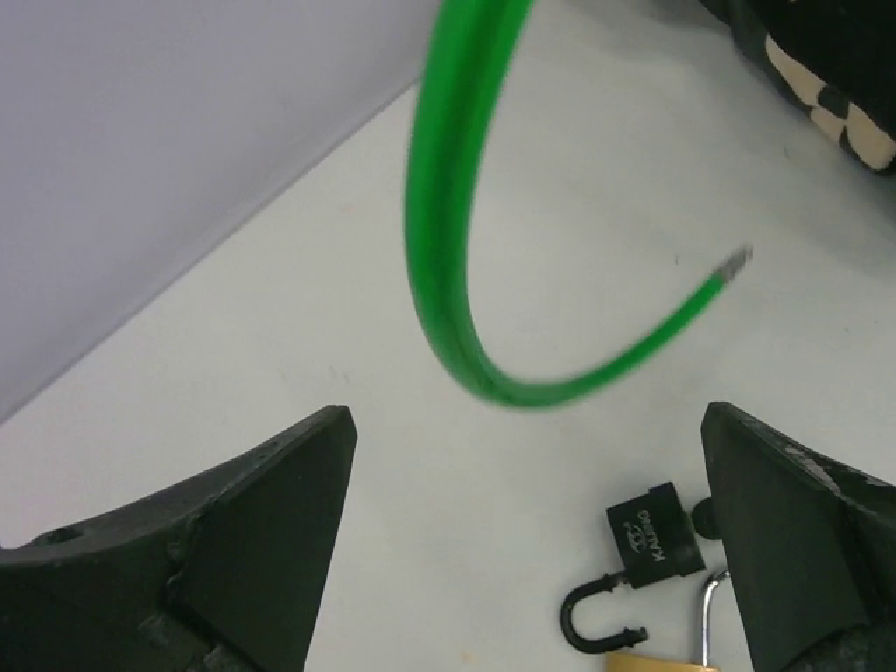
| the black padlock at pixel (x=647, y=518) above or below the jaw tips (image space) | below |
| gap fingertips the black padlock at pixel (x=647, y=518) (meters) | 0.263 |
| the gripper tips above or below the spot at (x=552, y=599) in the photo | above |
